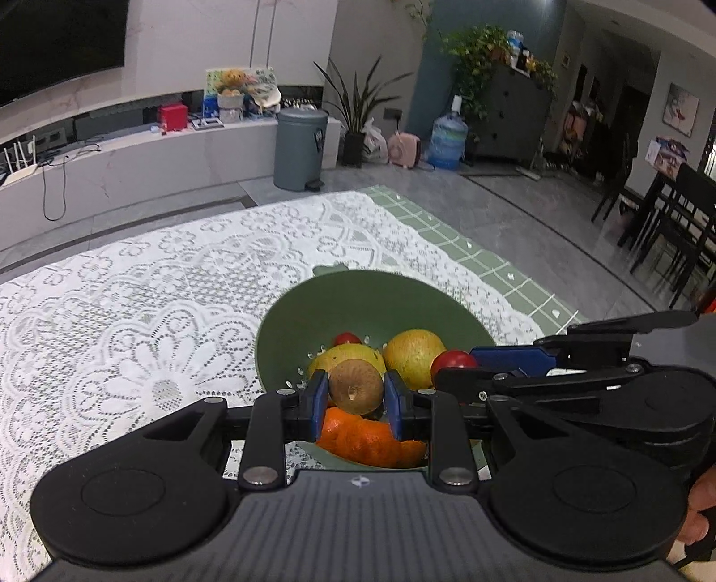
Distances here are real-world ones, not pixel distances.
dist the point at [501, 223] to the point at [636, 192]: 5.5 feet
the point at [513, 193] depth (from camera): 7.5 feet
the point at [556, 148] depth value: 12.1 feet
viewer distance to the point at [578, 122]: 11.6 feet
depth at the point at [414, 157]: 7.0 feet
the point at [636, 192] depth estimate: 6.6 feet
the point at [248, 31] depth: 4.3 feet
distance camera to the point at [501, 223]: 5.8 feet
